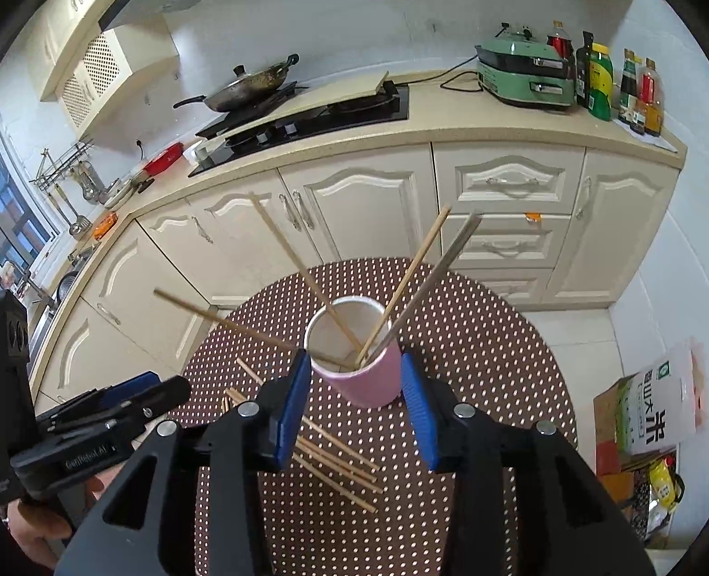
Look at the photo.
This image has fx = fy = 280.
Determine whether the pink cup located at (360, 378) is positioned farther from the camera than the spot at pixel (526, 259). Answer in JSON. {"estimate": false}
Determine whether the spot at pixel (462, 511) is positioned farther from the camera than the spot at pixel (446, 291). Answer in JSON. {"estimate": false}
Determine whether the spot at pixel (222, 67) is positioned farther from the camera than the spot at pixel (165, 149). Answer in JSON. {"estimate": false}
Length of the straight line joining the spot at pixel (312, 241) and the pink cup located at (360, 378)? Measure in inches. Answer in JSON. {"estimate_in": 28.0}
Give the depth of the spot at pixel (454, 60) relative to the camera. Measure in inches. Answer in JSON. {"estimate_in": 29.5}
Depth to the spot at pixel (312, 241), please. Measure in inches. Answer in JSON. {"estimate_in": 34.6}
